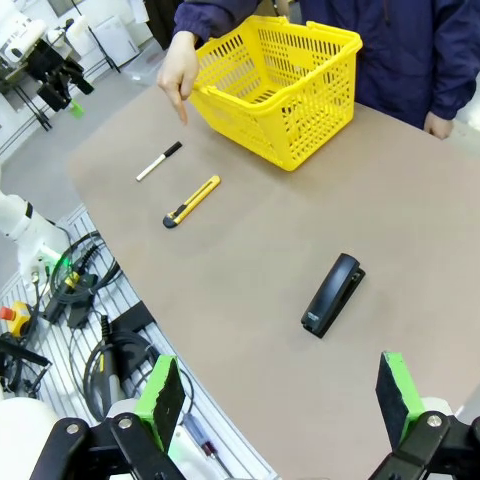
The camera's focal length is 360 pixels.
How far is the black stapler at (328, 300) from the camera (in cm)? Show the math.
Real span ≈ 11.6 cm
Endpoints: (309, 331), (355, 259)
Span in the image = √((355 − 309)² + (331 − 259)²) = 85 px
Distance = focal length × real span ÷ span in the image = 360 × 11.6 ÷ 85 = 49.1 cm
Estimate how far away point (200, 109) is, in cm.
72.4
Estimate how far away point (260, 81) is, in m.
0.834
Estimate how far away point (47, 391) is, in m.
0.756
